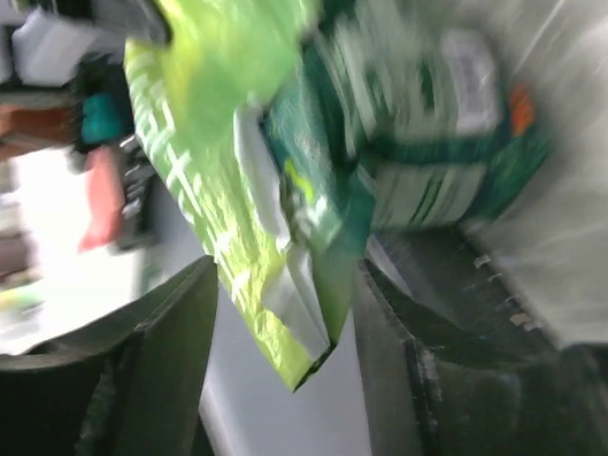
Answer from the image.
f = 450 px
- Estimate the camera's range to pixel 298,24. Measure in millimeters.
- 177 millimeters
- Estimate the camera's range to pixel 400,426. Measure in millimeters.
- 78 millimeters
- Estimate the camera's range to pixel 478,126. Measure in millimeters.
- 185 millimeters
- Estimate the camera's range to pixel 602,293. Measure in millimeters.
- 205 millimeters
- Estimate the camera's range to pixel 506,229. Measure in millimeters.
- 239 millimeters
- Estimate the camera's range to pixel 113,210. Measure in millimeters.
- 718 millimeters
